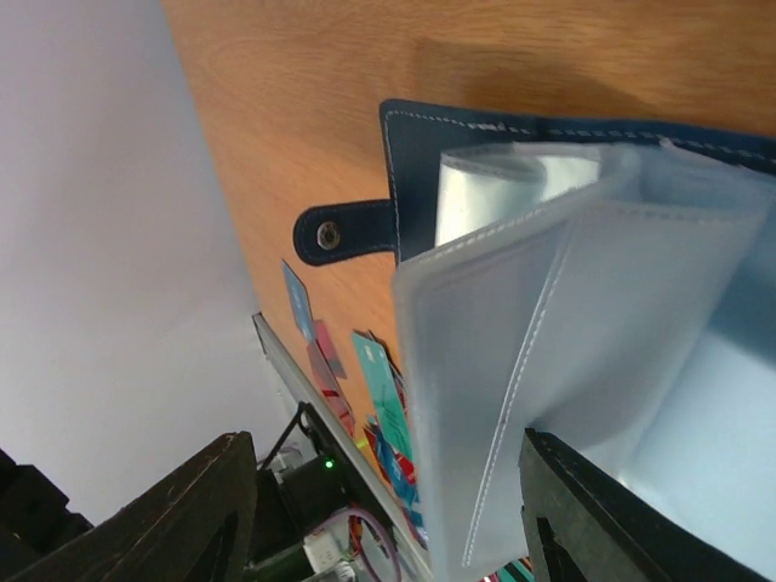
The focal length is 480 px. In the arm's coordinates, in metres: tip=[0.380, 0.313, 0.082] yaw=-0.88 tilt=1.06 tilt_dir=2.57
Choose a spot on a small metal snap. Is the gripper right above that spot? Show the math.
Small metal snap: pixel (327, 230)
Where the gripper would land: (411, 443)
Error right in the picture ≈ -0.087 m
Error up in the picture ≈ -0.006 m (measured in the arm's xy plane; from this camera angle, the point appears above the landing spot)
Picture right, in the arm's axes = (cos(yaw), sin(yaw)) = (cos(-0.88), sin(-0.88)) = (0.637, -0.771)
Picture up, in the arm's axes = (-sin(yaw), cos(yaw)) = (0.771, 0.637)
Move = error right * picture right + error up * picture up = -0.087 * (0.637, -0.771) + (-0.006) * (0.771, 0.637) = (-0.060, 0.063) m
Target = tip + move = (0.380, 0.313) + (-0.060, 0.063) = (0.320, 0.376) m
Length of the move = sqrt((-0.060)^2 + 0.063^2) = 0.087 m
Lined up (within 0.02 m)? 0.087 >= 0.02, so no
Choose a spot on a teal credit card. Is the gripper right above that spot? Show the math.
Teal credit card: pixel (372, 358)
Where the gripper would land: (411, 443)
Error right in the picture ≈ -0.133 m
Error up in the picture ≈ -0.144 m (measured in the arm's xy plane; from this camera angle, the point appears above the landing spot)
Picture right, in the arm's axes = (cos(yaw), sin(yaw)) = (cos(-0.88), sin(-0.88)) = (0.637, -0.771)
Picture up, in the arm's axes = (-sin(yaw), cos(yaw)) = (0.771, 0.637)
Move = error right * picture right + error up * picture up = -0.133 * (0.637, -0.771) + (-0.144) * (0.771, 0.637) = (-0.196, 0.011) m
Target = tip + move = (0.380, 0.313) + (-0.196, 0.011) = (0.184, 0.324) m
Length of the move = sqrt((-0.196)^2 + 0.011^2) = 0.196 m
Lined up (within 0.02 m)? 0.196 >= 0.02, so no
